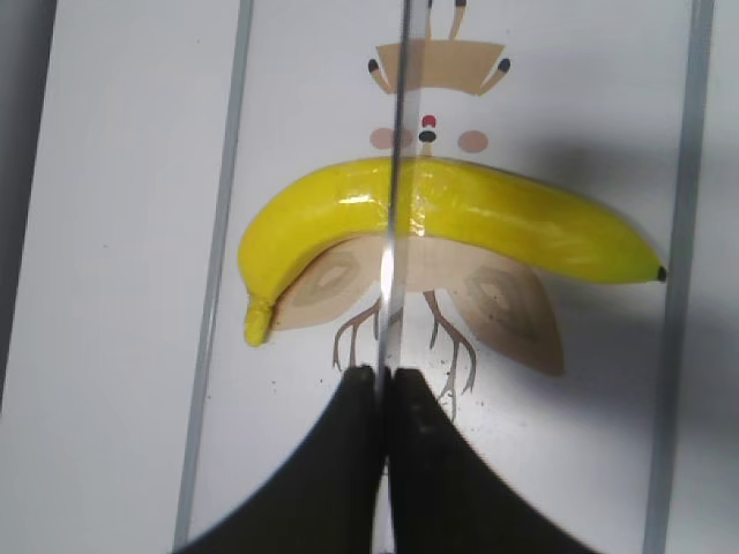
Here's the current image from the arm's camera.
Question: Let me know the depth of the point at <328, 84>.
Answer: 27.7 cm

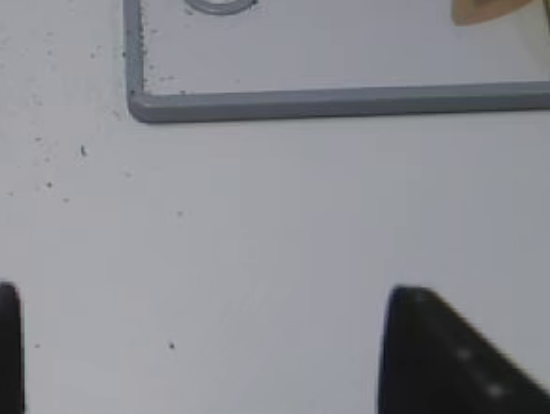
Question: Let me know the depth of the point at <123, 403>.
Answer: 35.0 cm

